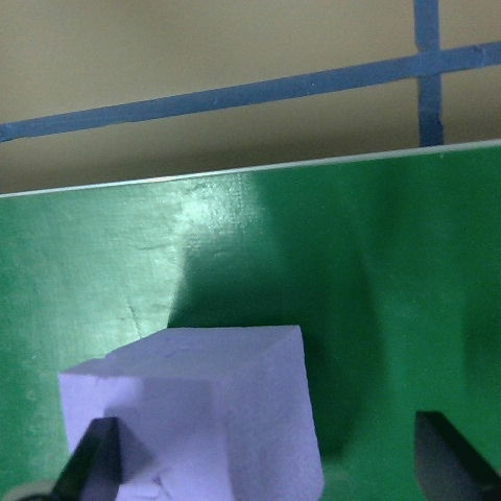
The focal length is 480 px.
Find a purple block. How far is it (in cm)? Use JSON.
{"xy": [210, 402], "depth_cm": 12.7}
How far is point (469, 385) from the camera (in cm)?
16.4
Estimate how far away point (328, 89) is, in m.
0.227
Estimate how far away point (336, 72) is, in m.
0.225
